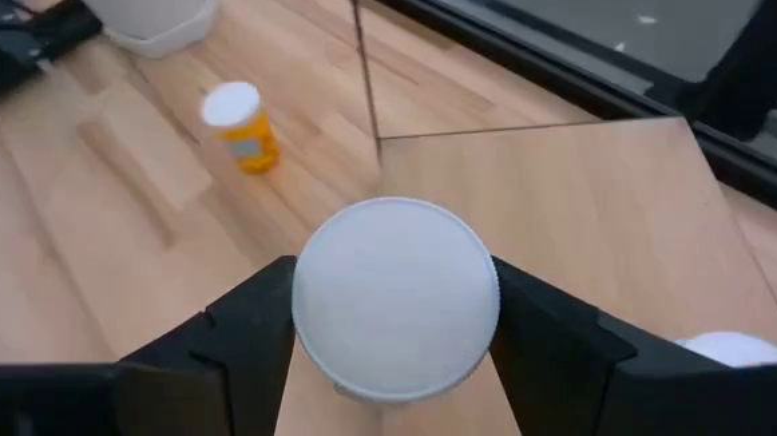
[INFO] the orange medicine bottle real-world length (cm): 7.5
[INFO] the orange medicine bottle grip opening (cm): 3.8
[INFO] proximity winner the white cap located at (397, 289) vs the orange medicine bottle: white cap
